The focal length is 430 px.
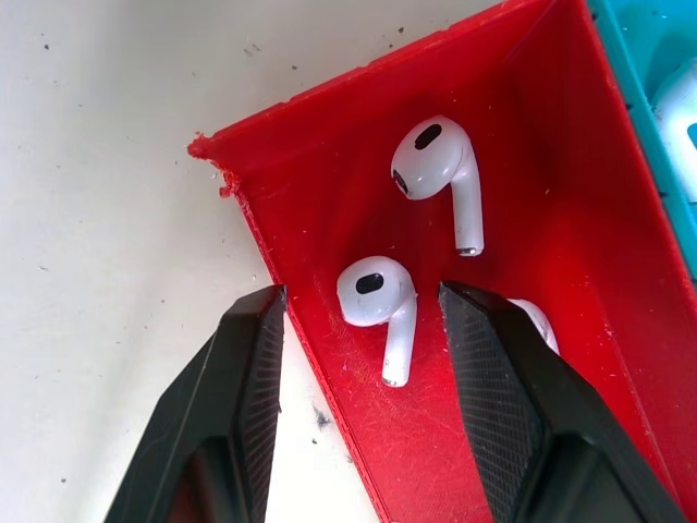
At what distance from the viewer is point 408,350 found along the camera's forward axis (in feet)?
0.34

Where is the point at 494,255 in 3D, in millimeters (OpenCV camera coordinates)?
(38, -1, 108)

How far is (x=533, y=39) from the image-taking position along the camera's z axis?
85 mm

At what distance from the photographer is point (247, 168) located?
0.335 ft

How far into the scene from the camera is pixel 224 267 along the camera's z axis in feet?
0.38

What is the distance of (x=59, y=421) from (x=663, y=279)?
0.509ft

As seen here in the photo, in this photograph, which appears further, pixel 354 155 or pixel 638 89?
pixel 354 155

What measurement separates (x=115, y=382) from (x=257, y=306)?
0.07 meters

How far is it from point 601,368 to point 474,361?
5.2cm

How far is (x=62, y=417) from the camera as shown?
0.12 meters

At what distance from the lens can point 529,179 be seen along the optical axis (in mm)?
105

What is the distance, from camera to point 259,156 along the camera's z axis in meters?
0.10

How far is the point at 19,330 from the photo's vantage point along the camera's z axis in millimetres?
121

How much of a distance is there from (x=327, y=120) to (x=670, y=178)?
6.5cm

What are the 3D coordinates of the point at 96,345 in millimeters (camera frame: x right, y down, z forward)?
(-70, 24, 121)

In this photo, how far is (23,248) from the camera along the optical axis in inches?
4.69

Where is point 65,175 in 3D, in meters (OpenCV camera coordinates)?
(-0.075, -0.023, 0.116)

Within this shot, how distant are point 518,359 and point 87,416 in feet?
0.39

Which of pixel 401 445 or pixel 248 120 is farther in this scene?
pixel 401 445

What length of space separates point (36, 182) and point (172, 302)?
0.05 metres

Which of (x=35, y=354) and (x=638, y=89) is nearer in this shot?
(x=638, y=89)
